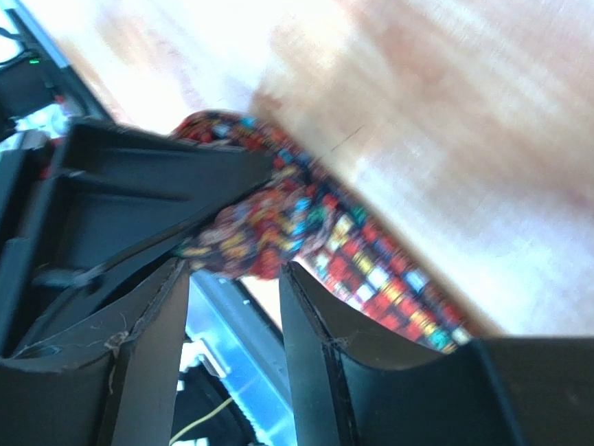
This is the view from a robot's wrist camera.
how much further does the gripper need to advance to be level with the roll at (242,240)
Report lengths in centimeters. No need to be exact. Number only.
2

